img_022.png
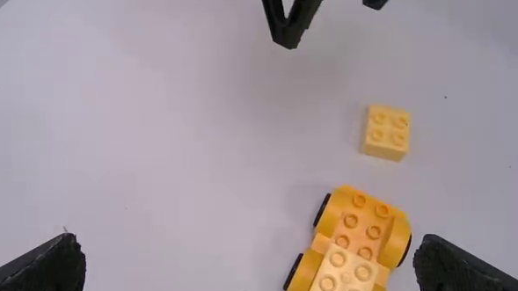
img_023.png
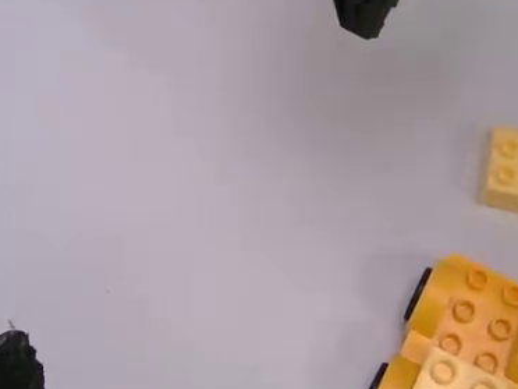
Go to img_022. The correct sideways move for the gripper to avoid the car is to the left.
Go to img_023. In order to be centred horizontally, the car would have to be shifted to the left.
